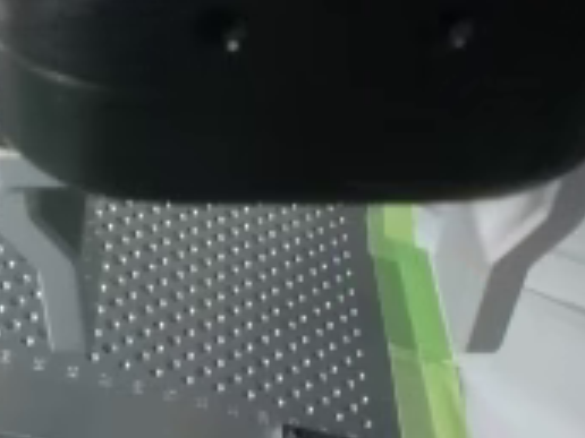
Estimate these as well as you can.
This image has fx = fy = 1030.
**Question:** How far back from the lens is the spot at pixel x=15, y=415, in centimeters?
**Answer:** Its depth is about 55.0 cm.

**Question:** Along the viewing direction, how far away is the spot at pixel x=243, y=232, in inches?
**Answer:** Approximately 29.6 in.

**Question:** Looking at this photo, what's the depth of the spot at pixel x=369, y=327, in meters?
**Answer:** Approximately 0.728 m.

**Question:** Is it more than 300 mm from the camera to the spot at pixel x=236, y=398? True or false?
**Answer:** true

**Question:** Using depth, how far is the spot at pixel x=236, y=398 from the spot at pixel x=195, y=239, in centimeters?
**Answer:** ~14.1 cm

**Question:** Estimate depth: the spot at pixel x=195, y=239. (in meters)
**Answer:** Close to 0.725 m.

